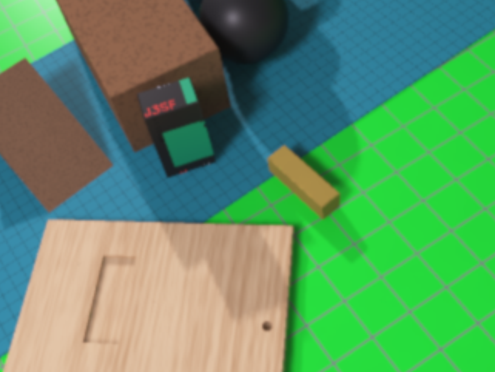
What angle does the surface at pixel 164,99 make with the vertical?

approx. 90°

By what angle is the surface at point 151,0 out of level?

approx. 0°

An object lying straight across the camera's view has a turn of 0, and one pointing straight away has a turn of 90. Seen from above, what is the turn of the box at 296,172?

approx. 50°

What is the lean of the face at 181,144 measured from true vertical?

approx. 0°

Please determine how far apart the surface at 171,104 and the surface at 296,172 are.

approx. 3.7 in

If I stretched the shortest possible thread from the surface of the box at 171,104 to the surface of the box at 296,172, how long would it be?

approx. 1.6 in

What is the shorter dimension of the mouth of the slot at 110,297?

approx. 0.9 in

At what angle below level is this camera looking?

approx. 57°

